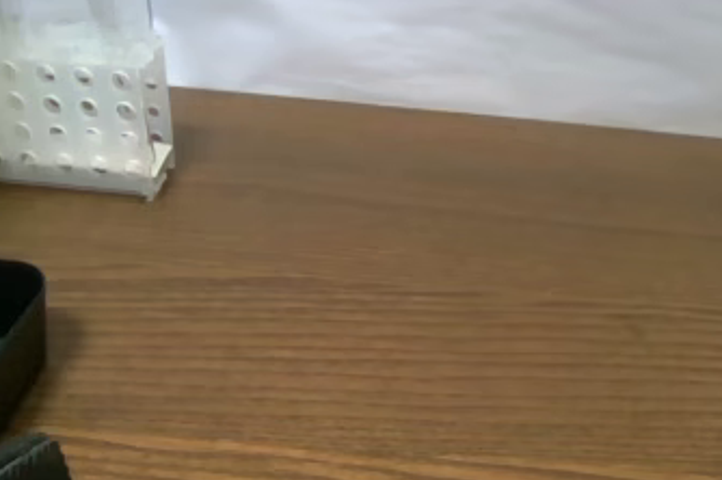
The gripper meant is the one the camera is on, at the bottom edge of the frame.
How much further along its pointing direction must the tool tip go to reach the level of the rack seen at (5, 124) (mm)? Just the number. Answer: 345
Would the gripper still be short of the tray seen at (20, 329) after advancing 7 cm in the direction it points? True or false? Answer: true
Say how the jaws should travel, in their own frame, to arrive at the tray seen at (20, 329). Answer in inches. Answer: 6.5 left, 3.6 down, 6.6 forward
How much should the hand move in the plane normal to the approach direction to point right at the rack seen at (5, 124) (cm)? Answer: 25.6 left, 5.8 down
